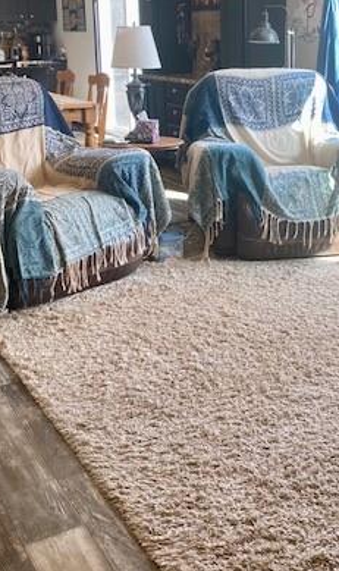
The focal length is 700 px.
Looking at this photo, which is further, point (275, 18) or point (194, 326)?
point (275, 18)

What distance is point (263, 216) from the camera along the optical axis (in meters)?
3.86

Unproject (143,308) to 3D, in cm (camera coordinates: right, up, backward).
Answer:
(-13, -11, -333)

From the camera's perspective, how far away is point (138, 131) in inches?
181

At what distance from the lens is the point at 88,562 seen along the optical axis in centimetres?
182

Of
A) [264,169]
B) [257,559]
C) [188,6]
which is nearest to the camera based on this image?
[257,559]

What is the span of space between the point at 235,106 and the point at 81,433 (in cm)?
257

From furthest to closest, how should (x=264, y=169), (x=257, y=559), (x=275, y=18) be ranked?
(x=275, y=18)
(x=264, y=169)
(x=257, y=559)

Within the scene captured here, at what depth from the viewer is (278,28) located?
5.30 metres

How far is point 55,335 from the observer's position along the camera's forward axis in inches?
121

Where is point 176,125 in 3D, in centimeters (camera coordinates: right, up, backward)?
(7, 149, -640)

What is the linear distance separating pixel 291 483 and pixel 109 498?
1.72ft

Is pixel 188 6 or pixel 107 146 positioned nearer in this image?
pixel 107 146

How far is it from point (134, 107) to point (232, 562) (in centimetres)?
362

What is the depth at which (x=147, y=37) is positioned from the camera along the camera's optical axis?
14.9 ft

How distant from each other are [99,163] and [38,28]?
23.7ft

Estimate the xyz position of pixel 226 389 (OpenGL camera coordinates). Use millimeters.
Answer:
(208, -377, -2587)

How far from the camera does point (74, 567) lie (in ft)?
5.92

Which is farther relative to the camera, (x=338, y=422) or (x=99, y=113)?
(x=99, y=113)

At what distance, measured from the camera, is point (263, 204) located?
3.84 metres

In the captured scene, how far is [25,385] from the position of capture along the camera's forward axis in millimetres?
2661

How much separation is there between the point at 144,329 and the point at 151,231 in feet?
2.92

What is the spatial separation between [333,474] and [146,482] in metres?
0.55
